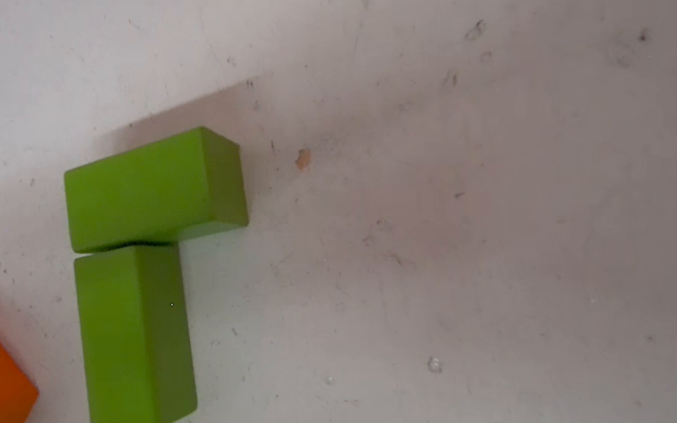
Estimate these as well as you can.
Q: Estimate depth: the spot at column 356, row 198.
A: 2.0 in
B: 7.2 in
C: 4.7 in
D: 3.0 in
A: B: 7.2 in
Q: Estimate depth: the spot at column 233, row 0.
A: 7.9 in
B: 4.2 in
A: A: 7.9 in
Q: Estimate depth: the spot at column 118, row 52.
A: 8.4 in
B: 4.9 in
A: A: 8.4 in
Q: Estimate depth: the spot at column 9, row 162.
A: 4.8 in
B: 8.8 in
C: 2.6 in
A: B: 8.8 in
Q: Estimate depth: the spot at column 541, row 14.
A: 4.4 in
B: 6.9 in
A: B: 6.9 in
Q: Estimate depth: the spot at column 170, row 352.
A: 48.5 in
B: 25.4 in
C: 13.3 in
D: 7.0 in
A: D: 7.0 in
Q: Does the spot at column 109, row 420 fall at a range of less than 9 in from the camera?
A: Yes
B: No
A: A: Yes
